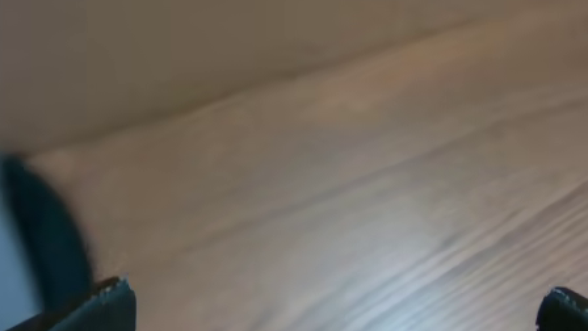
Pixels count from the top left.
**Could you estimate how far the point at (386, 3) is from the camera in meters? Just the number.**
0.462

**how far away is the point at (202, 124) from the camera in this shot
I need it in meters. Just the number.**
0.499

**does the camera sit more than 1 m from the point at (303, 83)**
No.

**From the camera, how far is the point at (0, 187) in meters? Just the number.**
0.432

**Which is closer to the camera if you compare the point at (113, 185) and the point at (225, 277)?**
point at (225, 277)

